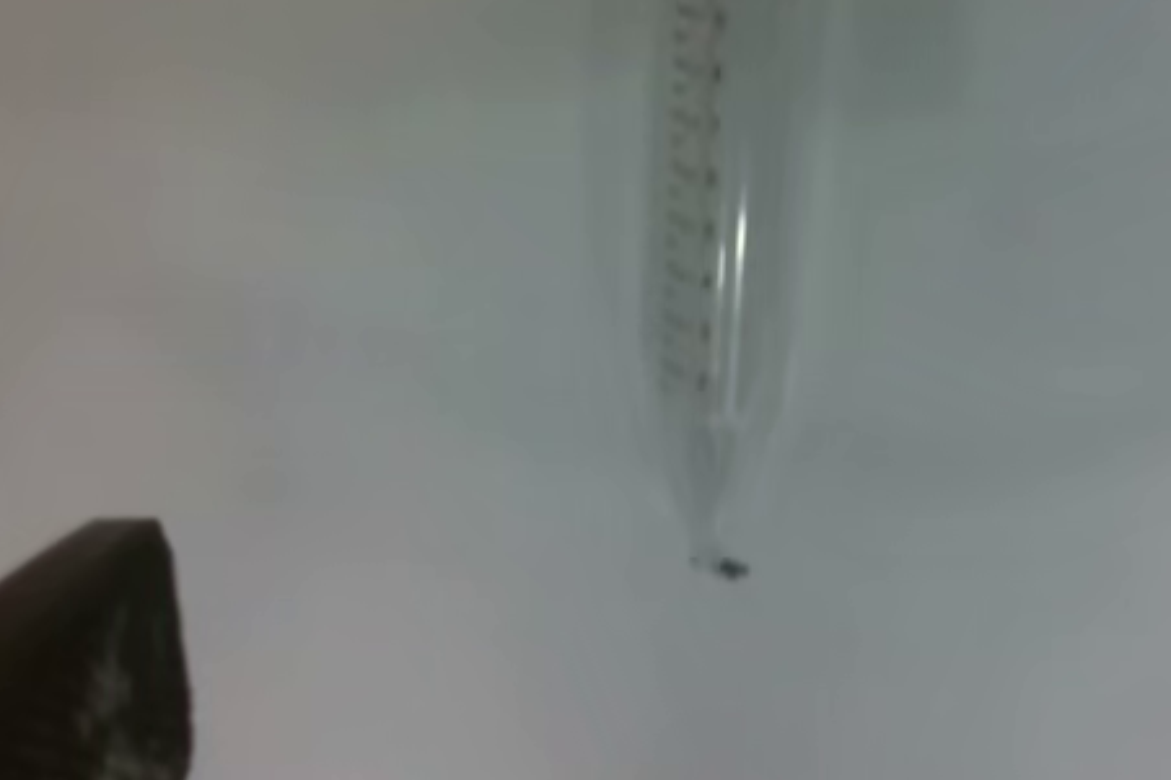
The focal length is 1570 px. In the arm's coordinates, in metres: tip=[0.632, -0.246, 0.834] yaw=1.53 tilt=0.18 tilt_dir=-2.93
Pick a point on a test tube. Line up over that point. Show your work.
Test tube: at (734, 123)
Going straight down, the gripper lands at: (751, 305)
Offset right in the image ≈ -0.002 m
Offset up in the image ≈ 0.024 m
Image right, in the arm's axes = (cos(yaw), sin(yaw)) = (cos(1.53), sin(1.53)) = (0.041, 0.999)
Image up, in the arm's axes = (-sin(yaw), cos(yaw)) = (-0.999, 0.041)
Move = offset right × image right + offset up × image up = -0.002 × (0.041, 0.999) + 0.024 × (-0.999, 0.041) = (-0.024, -0.001) m
New position = tip + move = (0.632, -0.246) + (-0.024, -0.001) = (0.608, -0.247) m
Distance to move = √((-0.024)² + (-0.001)²) = 0.024 m
Lined up already (within 0.02 m)? 0.024 ≥ 0.02, so no
